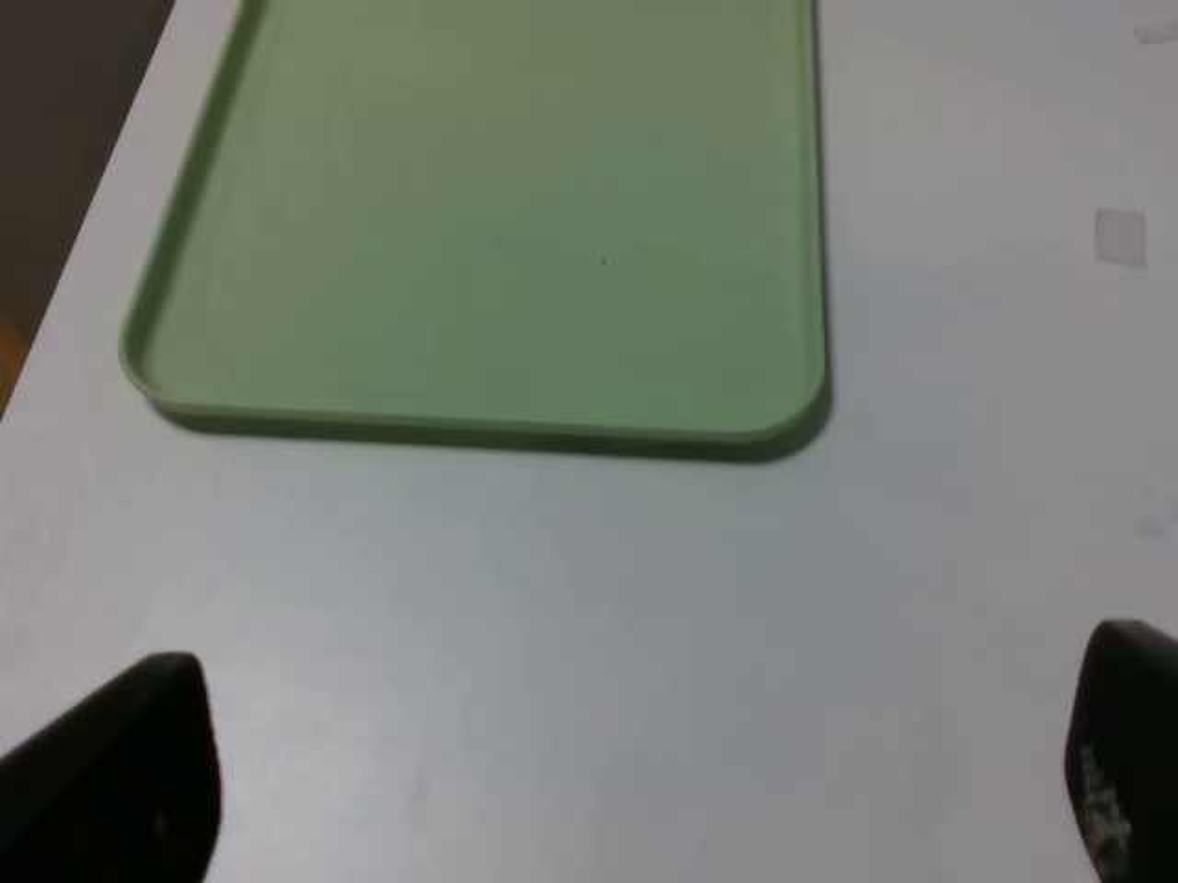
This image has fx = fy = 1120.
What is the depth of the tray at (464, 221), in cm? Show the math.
True size ≈ 26.0 cm
Edges: (161, 229), (819, 229)
Apparent size = 819 − 161 = 658 px
Depth = focal length × true size ÷ apparent size = 1120 × 26.0 ÷ 658 = 44.3 cm
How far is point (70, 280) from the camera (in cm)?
43.7
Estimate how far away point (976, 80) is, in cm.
49.1
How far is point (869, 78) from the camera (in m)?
0.491
